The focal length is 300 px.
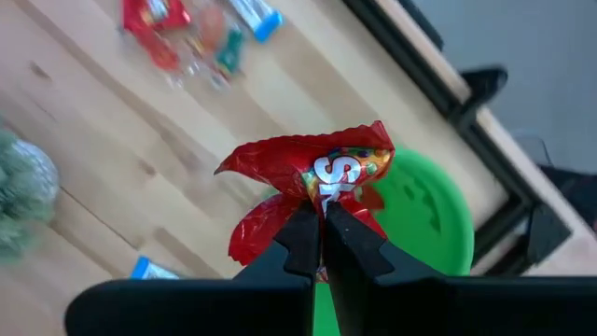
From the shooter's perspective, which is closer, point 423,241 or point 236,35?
point 423,241

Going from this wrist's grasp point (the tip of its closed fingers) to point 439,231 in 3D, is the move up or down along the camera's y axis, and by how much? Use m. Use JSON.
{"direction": "down", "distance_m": 0.037}

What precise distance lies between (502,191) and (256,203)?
0.296m

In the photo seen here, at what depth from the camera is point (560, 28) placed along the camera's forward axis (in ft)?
3.897

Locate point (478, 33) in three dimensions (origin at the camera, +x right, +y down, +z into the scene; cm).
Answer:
(70.4, -51.4, 116.6)

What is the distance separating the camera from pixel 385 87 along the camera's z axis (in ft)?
1.100

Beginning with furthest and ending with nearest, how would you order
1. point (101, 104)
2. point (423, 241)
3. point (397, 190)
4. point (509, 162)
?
point (509, 162), point (101, 104), point (397, 190), point (423, 241)

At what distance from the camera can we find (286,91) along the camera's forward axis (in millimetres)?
330

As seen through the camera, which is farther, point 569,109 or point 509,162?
point 569,109

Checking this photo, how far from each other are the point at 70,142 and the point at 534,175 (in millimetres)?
529

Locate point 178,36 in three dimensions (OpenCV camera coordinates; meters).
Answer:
(-0.121, -0.132, 0.310)

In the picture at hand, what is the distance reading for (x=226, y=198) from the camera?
1.133 ft

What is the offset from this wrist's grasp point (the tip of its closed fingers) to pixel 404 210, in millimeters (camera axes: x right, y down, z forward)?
(96, 26, 191)

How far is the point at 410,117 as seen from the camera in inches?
13.48

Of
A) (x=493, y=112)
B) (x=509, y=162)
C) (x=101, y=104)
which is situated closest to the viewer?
(x=101, y=104)

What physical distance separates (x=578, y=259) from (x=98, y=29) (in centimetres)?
62.3

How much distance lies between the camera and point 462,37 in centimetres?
116.4

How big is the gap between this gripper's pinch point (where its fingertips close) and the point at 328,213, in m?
0.015

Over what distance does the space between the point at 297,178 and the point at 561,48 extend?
1.598 m

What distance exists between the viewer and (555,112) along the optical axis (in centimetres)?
124.1

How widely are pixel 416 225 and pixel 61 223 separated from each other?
0.381m

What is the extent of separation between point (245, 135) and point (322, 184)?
0.248 metres

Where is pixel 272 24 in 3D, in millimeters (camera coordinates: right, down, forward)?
(-24, -143, 307)

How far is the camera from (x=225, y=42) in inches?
12.38

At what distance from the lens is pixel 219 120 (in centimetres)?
33.1

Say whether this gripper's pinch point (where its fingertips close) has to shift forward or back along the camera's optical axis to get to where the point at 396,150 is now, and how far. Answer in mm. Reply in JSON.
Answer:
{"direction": "forward", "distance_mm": 104}

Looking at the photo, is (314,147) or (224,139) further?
(224,139)
